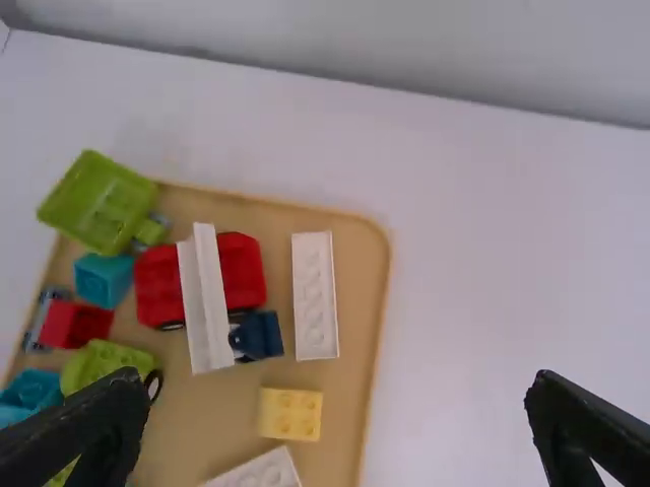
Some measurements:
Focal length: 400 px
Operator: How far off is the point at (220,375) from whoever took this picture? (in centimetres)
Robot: 29.7 cm.
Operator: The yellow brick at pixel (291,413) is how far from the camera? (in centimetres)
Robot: 27.2 cm.
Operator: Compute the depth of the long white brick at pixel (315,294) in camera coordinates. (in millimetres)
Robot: 302 mm.
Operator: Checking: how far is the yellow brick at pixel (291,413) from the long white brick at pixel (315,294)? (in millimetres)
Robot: 85 mm.
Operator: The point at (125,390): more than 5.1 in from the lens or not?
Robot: No.
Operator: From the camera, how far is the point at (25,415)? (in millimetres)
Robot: 263 mm.
